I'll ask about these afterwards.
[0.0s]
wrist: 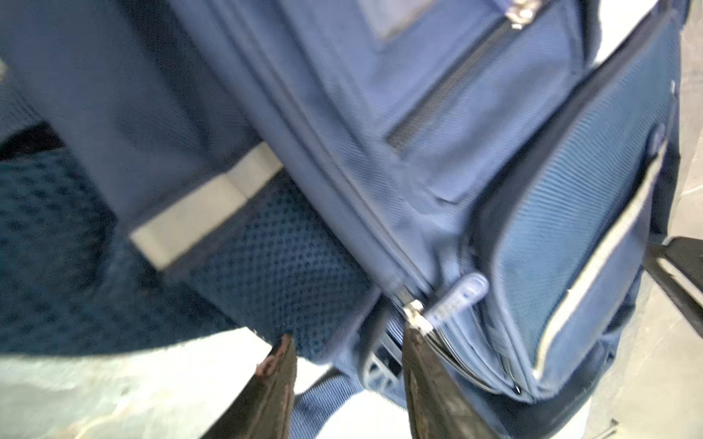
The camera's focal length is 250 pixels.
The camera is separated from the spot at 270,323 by 8.8 centimetres.
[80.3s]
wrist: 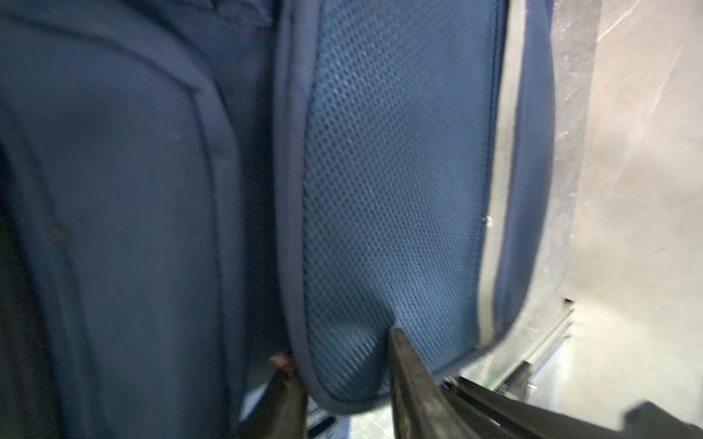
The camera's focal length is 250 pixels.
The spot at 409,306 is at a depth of 10.6 centimetres.
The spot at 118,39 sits 5.4 centimetres from the camera.
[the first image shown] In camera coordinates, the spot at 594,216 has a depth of 15.0 centimetres.
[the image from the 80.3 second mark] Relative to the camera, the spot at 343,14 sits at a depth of 6.3 centimetres.
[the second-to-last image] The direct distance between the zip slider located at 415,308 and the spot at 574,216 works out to 10.8 centimetres.
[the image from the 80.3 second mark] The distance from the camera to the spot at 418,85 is 8.3 centimetres.
